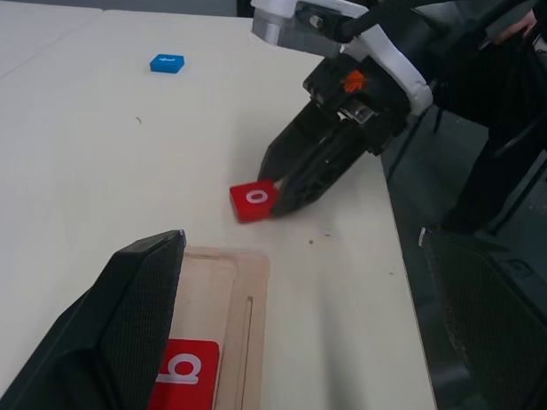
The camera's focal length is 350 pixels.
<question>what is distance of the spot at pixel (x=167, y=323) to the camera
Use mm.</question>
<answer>around 88 mm</answer>
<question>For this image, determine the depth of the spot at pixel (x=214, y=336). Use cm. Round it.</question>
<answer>around 17 cm</answer>
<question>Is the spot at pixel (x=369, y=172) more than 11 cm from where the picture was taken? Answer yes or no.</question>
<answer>yes</answer>
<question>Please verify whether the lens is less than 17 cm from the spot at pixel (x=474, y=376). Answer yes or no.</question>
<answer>yes</answer>
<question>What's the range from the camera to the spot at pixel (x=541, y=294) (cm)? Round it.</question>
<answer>around 6 cm</answer>
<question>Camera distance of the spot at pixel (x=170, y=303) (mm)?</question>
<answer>around 92 mm</answer>
